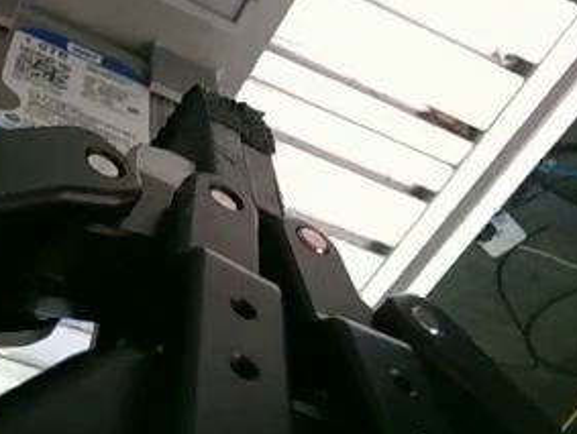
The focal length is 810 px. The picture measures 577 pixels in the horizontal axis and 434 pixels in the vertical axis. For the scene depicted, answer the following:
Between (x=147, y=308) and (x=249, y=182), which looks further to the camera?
(x=249, y=182)

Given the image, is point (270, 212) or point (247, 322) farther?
point (270, 212)

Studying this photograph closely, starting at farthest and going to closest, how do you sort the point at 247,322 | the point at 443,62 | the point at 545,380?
the point at 545,380, the point at 443,62, the point at 247,322

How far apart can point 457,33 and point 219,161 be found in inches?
10.52

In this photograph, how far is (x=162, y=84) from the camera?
1.073 feet

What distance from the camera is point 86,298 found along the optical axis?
110mm

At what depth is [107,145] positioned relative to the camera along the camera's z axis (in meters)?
0.119

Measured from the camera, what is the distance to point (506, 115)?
16.31 inches

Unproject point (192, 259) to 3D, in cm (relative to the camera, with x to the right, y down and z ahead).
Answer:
(-1.2, 0.5, 10.1)

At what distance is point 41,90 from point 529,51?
232mm

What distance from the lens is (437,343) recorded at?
0.403 ft

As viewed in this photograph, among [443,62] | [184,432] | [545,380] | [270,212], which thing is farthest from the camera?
[545,380]

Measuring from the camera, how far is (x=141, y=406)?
0.277 feet

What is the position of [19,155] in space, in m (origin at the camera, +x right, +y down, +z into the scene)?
(-0.036, -0.008, 0.104)

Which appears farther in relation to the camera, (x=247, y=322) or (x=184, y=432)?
(x=247, y=322)

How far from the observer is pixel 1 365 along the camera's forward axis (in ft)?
1.524

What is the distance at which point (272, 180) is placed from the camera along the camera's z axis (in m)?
0.152

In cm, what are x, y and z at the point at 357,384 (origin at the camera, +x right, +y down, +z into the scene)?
(0.8, 2.0, 9.8)

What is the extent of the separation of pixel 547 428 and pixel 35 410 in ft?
0.239

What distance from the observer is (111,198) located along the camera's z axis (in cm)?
10.9

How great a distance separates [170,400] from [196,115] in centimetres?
9.1
